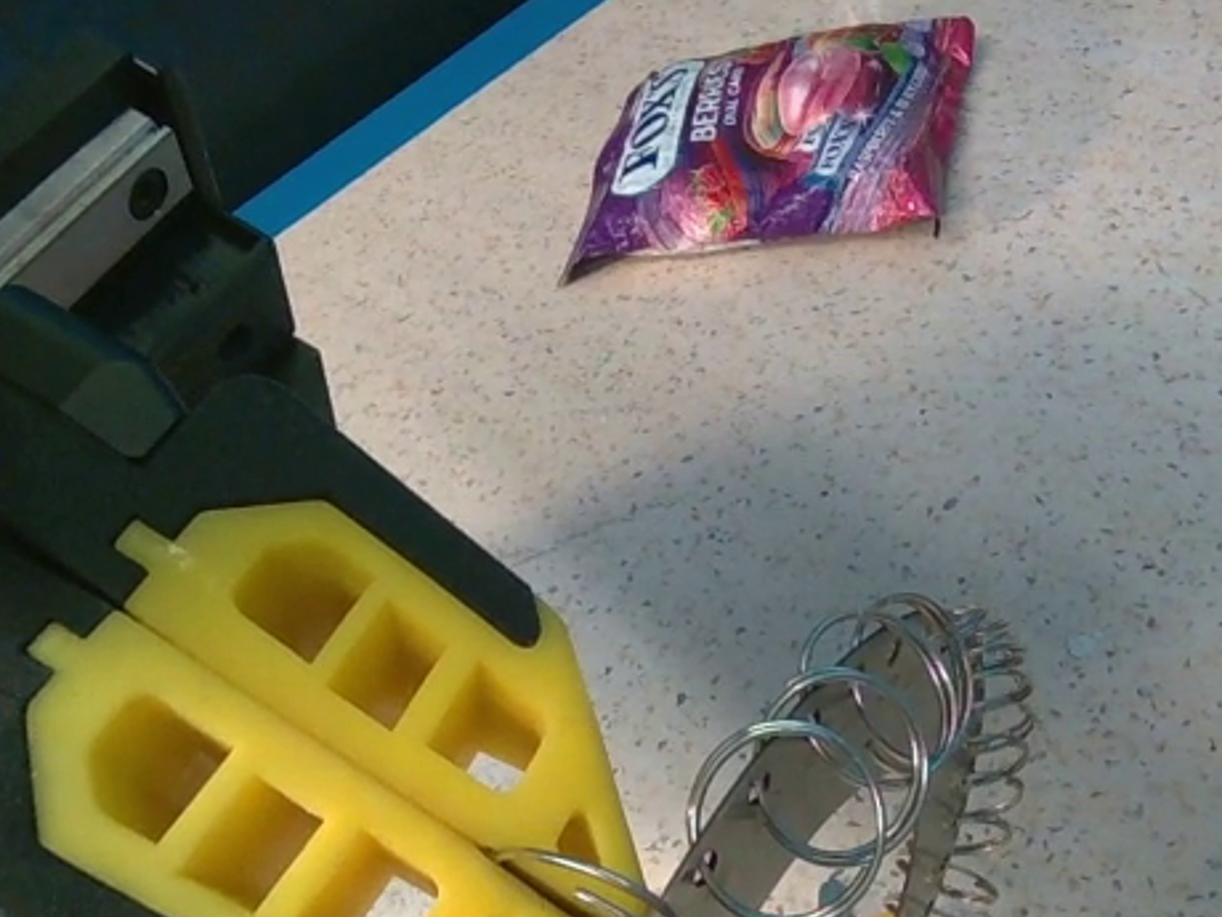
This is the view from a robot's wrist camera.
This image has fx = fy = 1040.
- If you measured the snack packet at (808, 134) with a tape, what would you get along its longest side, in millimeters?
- 155 millimeters
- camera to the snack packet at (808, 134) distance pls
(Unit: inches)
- 16.0 inches
